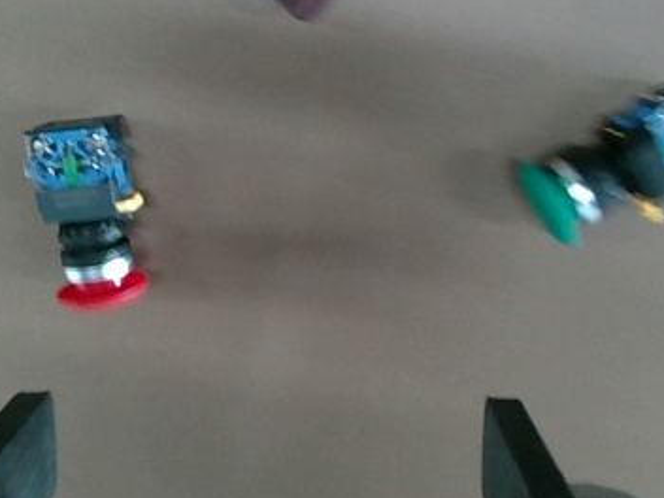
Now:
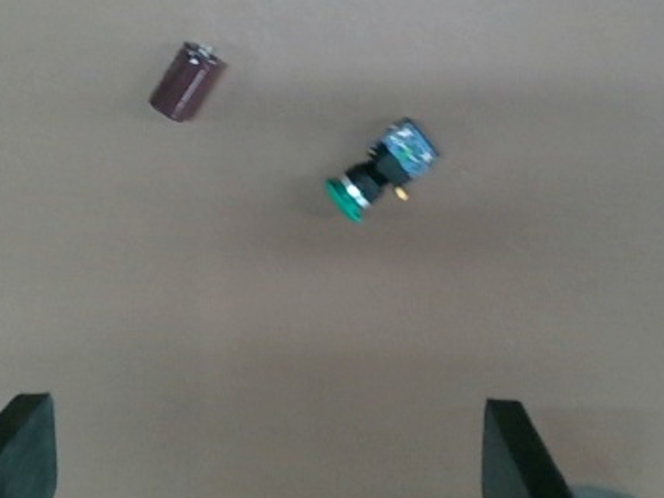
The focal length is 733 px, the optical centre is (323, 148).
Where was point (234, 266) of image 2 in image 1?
[332, 274]
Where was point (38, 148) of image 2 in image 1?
[34, 20]
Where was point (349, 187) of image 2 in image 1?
[575, 185]
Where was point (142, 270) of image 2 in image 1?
[177, 255]
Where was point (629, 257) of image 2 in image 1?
out of view
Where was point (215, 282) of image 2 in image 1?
[295, 292]
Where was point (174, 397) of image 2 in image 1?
[191, 454]
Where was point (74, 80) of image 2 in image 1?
out of view
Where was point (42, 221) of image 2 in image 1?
[20, 147]
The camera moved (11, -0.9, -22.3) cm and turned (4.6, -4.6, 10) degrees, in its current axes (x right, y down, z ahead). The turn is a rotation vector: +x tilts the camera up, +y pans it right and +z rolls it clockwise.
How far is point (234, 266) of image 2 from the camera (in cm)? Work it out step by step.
Match in image 1: (332, 274)
Lens distortion: small
With the camera's turn undone = (332, 274) rotated by (-4.6, 4.6, -10) degrees = (419, 327)
Parallax in x = 419 - 234 = 185 px
Pixels from centre = 419 - 323 = 96 px
Depth = (focal length · move right - pixels from centre · move ahead) / parallax = (733 · 11 - 96 · (-22.3)) / 185 = (8063 - (-2140.8)) / 185 = 10203.8 / 185 = 55.2 cm
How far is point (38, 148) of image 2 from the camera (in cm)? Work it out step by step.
Match in image 1: (34, 20)
Lens distortion: small
With the camera's turn undone = (34, 20) rotated by (-4.6, 4.6, -10) degrees = (90, 127)
Parallax in x = 90 - 38 = 52 px
Pixels from centre = 90 - 323 = -233 px
Depth = (focal length · move right - pixels from centre · move ahead) / parallax = (733 · 11 - (-233) · (-22.3)) / 52 = (8063 - 5195.9) / 52 = 2867.1 / 52 = 55.1 cm
